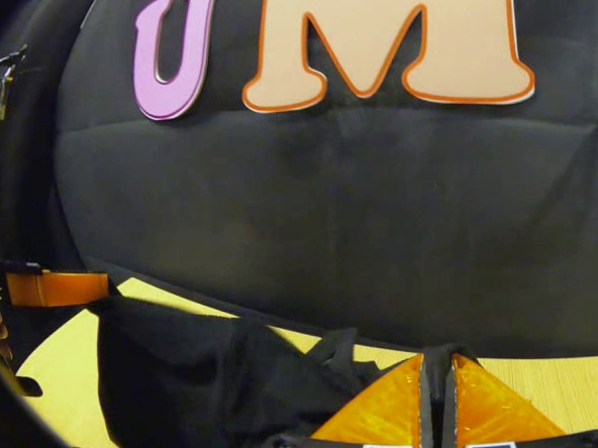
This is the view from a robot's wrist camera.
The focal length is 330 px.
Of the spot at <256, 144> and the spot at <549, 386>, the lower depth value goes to the spot at <549, 386>.
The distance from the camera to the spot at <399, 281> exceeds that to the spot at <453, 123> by 8.4 cm.
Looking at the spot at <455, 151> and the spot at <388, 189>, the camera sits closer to the spot at <455, 151>.
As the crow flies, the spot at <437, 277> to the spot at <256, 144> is 29.4 cm.
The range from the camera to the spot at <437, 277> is 35.7 cm.
